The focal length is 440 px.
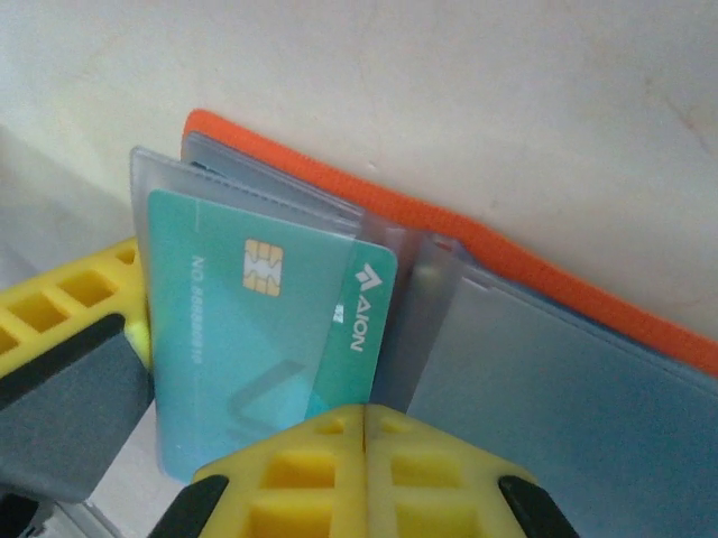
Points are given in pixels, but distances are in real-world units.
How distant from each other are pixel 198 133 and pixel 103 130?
0.044 m

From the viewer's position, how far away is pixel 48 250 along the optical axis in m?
0.174

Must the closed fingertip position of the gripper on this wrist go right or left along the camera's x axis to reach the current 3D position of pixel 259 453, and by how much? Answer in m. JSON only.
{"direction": "left", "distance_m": 0.017}

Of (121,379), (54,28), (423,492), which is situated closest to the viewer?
(423,492)

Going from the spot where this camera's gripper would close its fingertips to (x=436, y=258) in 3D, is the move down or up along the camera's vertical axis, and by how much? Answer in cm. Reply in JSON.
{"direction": "up", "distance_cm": 3.6}

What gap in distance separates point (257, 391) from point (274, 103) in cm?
6.6

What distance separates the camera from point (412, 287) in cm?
8.9

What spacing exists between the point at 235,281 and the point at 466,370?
0.051m

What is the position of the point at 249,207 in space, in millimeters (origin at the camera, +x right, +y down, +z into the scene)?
(-22, -12, 89)

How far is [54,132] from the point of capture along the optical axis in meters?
0.146

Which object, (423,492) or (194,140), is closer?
(423,492)

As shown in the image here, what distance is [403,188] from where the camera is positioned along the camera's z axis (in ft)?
0.288

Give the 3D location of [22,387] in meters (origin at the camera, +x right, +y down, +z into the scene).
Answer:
(-0.061, 0.022, 0.079)

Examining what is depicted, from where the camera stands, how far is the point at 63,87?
0.136m

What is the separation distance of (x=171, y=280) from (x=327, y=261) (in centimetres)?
3.6

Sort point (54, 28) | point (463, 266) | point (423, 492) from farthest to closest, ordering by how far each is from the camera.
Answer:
1. point (54, 28)
2. point (463, 266)
3. point (423, 492)

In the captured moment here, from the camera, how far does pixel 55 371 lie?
0.275 ft

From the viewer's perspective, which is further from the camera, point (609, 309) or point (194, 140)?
point (194, 140)

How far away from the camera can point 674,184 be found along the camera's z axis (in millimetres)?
65

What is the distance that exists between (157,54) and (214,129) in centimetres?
2.6

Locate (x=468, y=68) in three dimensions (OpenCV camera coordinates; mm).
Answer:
(19, -34, 75)

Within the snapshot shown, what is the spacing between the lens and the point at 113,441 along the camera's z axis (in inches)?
4.44

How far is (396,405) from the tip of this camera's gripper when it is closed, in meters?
0.009

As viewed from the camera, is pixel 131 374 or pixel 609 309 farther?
pixel 131 374

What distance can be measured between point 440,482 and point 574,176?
0.181ft

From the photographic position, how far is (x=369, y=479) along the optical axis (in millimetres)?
63

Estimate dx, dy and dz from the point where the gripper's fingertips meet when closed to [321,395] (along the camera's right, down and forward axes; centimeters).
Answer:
(-0.9, -0.5, 0.5)
